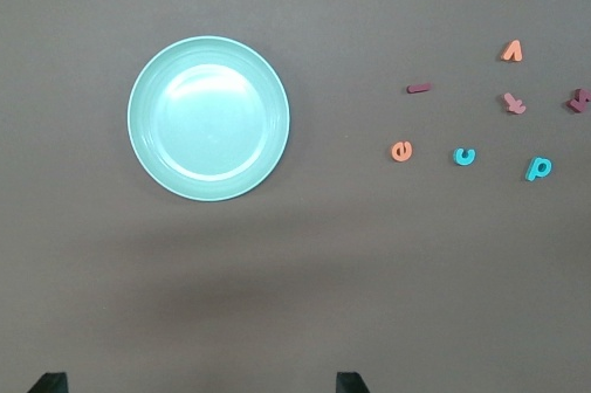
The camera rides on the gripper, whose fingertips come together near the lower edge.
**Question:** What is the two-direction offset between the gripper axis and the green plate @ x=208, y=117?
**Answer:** left by 1.9 cm; up by 14.3 cm

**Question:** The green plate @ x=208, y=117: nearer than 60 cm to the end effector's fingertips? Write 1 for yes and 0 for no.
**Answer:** 1

